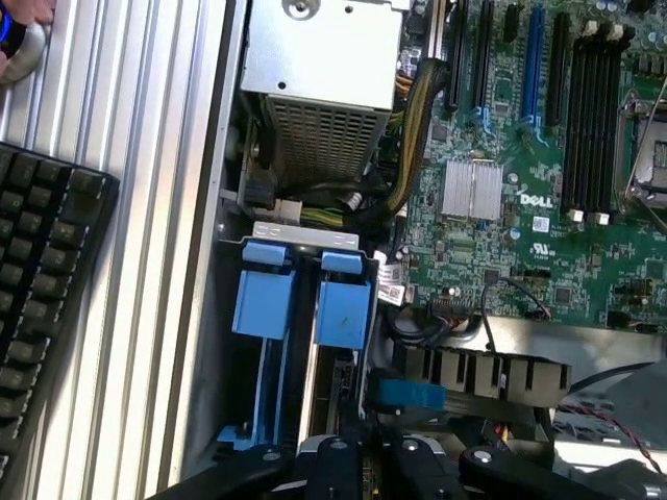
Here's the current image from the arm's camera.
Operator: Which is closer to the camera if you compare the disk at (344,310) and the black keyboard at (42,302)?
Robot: The closer one is the disk.
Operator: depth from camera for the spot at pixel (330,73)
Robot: It's 0.165 metres away.
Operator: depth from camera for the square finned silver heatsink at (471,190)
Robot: That's 0.306 metres.
